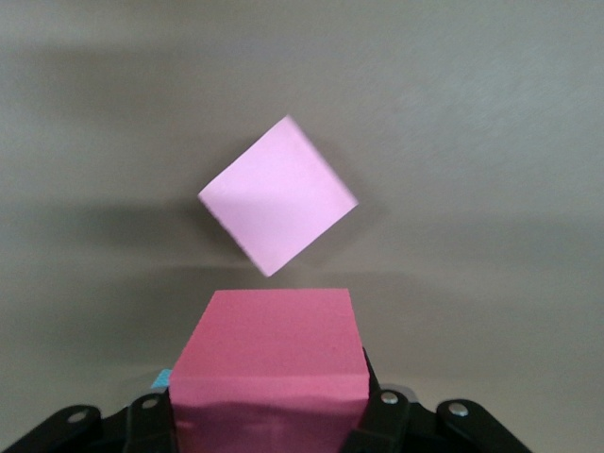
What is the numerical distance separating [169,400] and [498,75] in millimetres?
253

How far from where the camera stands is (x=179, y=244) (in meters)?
0.255

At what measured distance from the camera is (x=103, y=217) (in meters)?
0.253

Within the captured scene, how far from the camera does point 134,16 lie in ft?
0.751

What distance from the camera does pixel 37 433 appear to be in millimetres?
97

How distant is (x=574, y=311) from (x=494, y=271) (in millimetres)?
66

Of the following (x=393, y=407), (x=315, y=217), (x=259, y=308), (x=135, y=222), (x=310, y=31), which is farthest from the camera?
(x=135, y=222)

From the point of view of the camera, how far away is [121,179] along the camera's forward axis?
0.814ft

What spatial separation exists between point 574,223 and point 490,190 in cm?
6.3

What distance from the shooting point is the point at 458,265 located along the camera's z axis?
0.832ft

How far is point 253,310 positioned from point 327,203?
2.74 inches

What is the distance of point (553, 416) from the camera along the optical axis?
0.893 ft

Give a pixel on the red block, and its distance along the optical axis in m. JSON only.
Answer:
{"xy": [269, 363], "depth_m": 0.111}

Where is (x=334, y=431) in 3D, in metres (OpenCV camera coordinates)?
(0.009, 0.062, 0.110)

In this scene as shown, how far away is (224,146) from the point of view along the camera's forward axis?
243 mm

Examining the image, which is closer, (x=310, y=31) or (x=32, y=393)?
(x=310, y=31)

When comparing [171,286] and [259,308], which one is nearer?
[259,308]

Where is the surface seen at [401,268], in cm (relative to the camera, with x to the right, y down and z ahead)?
(6.8, 2.8, 25.5)
